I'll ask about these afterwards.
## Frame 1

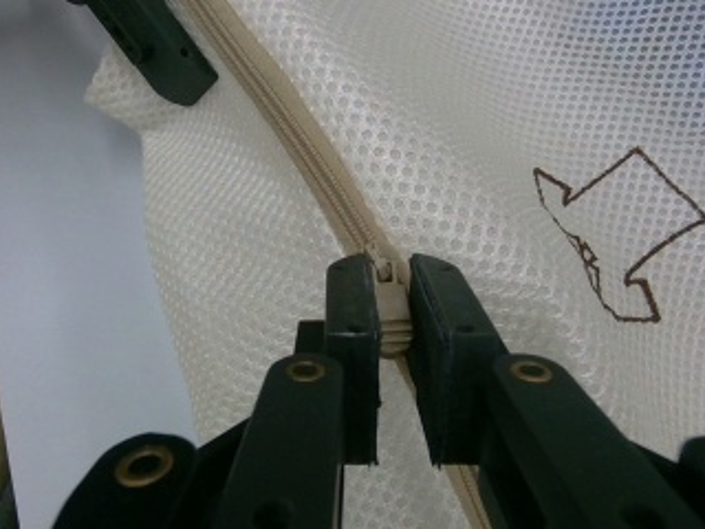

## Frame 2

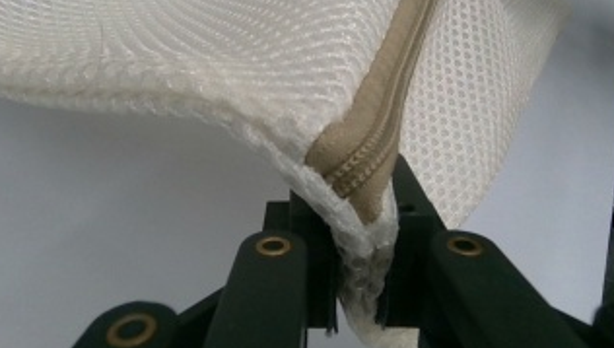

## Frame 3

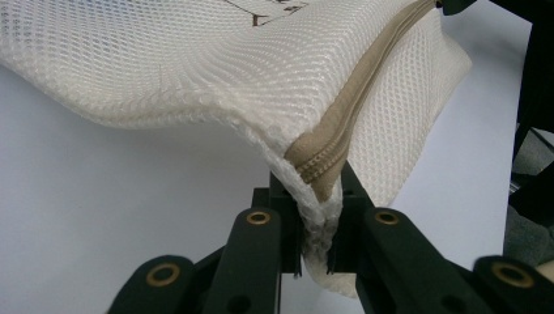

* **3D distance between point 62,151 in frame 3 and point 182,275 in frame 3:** 11.6 centimeters
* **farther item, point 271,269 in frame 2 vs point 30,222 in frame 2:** point 30,222 in frame 2
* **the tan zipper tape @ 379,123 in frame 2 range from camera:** 8.0 centimeters
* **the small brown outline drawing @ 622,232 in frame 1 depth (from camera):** 17.0 centimeters
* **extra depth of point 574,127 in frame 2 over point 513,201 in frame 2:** 4.1 centimeters
